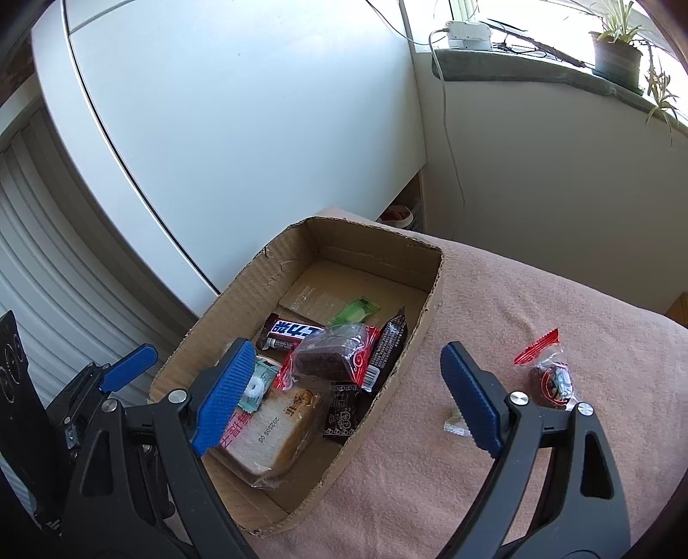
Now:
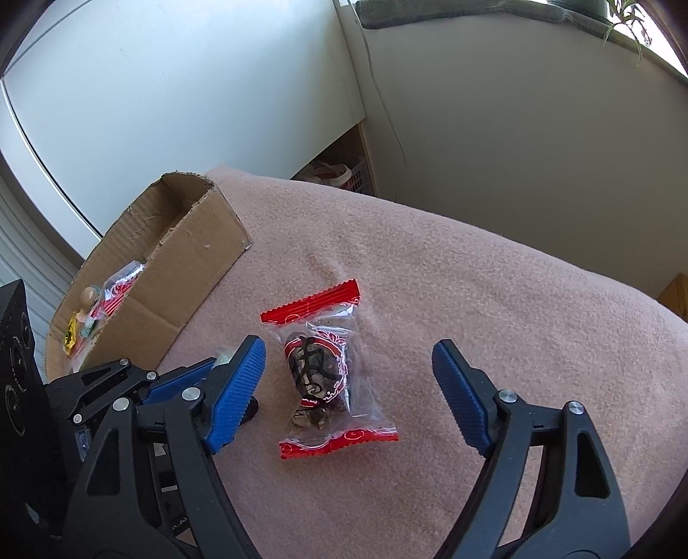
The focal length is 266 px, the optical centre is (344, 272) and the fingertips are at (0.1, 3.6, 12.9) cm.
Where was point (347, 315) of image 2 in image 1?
[559, 354]
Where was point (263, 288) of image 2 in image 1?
[478, 339]
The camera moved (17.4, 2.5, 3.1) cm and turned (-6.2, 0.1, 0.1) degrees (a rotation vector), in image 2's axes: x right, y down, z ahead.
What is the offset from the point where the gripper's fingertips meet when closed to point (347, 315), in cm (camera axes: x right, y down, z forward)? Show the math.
In image 1: (559, 354)
Lens distortion: too large to triangulate
Depth ≈ 13.6 cm
Right of the camera = (x - centre x) × depth / focal length = (347 - 344) × 13.6 / 266 = 0.2 cm
Down from the camera = (y - centre y) × depth / focal length = (315 - 272) × 13.6 / 266 = 2.2 cm
From the fingertips = (right, down, depth) - fingertips = (0.2, 2.2, 13.6) - (0.1, 3.6, 12.9) = (0.1, -1.4, 0.7) cm
Between the fingers? maybe
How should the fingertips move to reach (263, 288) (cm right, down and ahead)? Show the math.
In image 1: (478, 339)
Lens distortion: too large to triangulate
Depth ≈ 18.3 cm
Right of the camera ≈ -5.8 cm
Down from the camera ≈ 1.2 cm
From the fingertips = (right, down, depth) - fingertips = (-5.8, 1.2, 18.3) - (0.1, 3.6, 12.9) = (-5.9, -2.4, 5.4) cm
Between the fingers? no
